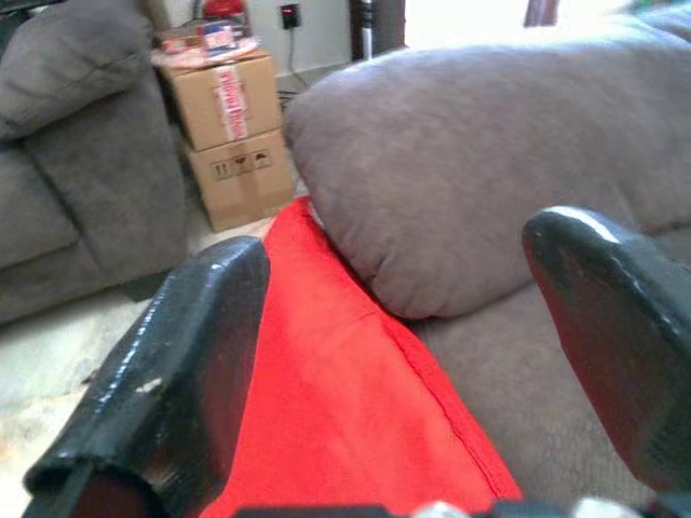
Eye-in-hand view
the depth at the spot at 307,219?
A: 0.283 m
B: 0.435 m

B

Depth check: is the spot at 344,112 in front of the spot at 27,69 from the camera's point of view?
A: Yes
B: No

A

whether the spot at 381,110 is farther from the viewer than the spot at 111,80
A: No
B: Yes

A

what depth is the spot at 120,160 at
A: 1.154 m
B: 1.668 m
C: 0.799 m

C

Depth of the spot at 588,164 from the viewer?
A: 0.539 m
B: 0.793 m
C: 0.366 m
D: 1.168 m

C

